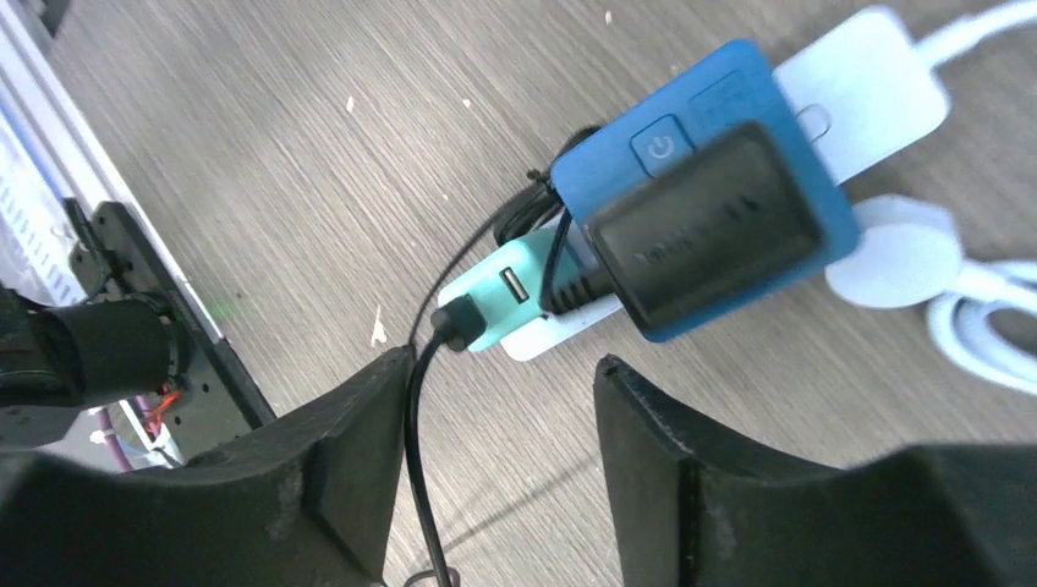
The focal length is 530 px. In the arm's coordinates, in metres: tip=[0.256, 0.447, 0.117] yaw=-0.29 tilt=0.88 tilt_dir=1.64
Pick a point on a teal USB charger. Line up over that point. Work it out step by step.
Teal USB charger: pixel (501, 281)
Where the gripper would land: (572, 334)
Error right in the picture ≈ -0.010 m
Error up in the picture ≈ 0.023 m
Picture right, in the arm's axes = (cos(yaw), sin(yaw)) = (cos(-0.29), sin(-0.29)) = (0.958, -0.286)
Picture up, in the arm's axes = (-sin(yaw), cos(yaw)) = (0.286, 0.958)
Move = error right × picture right + error up × picture up = -0.010 × (0.958, -0.286) + 0.023 × (0.286, 0.958) = (-0.003, 0.025) m
Goal = tip + move = (0.256, 0.447) + (-0.003, 0.025) = (0.253, 0.472) m
Length of the move = √((-0.003)² + 0.025²) = 0.025 m
Lined up before moving (within 0.02 m)? 0.025 ≥ 0.02, so no
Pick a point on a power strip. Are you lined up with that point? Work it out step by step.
Power strip: pixel (859, 82)
Where the gripper would land: (572, 334)
Error right in the picture ≈ 0.095 m
Error up in the picture ≈ 0.086 m
Picture right, in the arm's axes = (cos(yaw), sin(yaw)) = (cos(-0.29), sin(-0.29)) = (0.958, -0.286)
Picture up, in the arm's axes = (-sin(yaw), cos(yaw)) = (0.286, 0.958)
Move = error right × picture right + error up × picture up = 0.095 × (0.958, -0.286) + 0.086 × (0.286, 0.958) = (0.116, 0.055) m
Goal = tip + move = (0.256, 0.447) + (0.116, 0.055) = (0.372, 0.502) m
Length of the move = √(0.116² + 0.055²) = 0.128 m
Lined up (within 0.02 m)? 0.128 ≥ 0.02, so no
